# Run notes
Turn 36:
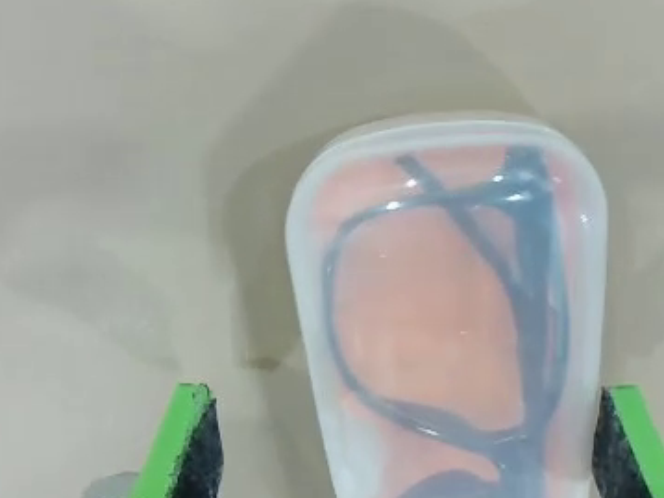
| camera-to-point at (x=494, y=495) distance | 151 millimetres |
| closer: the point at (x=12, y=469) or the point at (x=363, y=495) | The point at (x=363, y=495) |
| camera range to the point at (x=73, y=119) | 142 millimetres |
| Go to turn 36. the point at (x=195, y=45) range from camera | 134 millimetres |
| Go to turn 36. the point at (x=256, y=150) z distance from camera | 142 millimetres |
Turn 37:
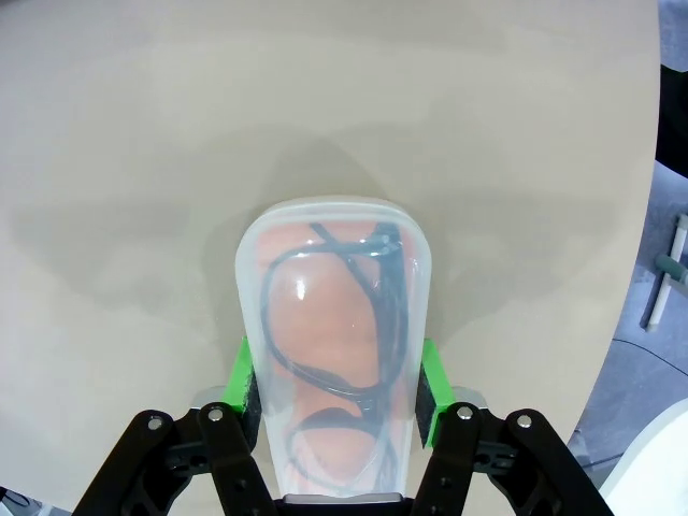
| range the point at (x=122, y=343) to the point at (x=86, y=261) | 42 millimetres |
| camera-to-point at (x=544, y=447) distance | 84 millimetres |
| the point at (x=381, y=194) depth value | 136 millimetres |
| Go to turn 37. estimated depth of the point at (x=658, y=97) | 121 millimetres |
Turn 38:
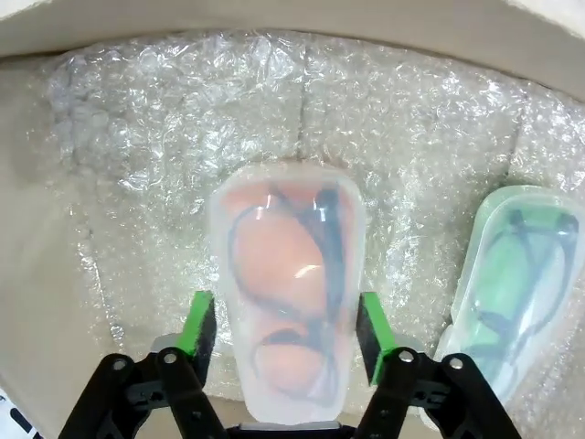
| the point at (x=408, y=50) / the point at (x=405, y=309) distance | 127 millimetres |
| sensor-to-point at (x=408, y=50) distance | 108 millimetres |
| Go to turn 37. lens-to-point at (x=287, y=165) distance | 131 millimetres |
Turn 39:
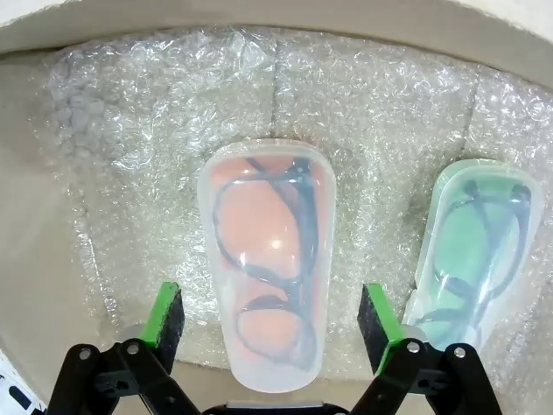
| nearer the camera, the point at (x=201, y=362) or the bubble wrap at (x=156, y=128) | The bubble wrap at (x=156, y=128) |
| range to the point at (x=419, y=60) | 121 millimetres |
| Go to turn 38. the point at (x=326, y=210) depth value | 125 millimetres |
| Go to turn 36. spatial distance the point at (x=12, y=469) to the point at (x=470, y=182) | 166 millimetres |
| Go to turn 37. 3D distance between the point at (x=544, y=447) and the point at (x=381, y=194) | 98 millimetres |
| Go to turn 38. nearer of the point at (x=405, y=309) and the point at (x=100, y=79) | The point at (x=100, y=79) |
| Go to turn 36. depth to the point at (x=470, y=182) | 129 millimetres |
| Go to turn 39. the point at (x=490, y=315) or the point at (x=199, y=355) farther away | The point at (x=199, y=355) |
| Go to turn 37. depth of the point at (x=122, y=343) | 157 millimetres |
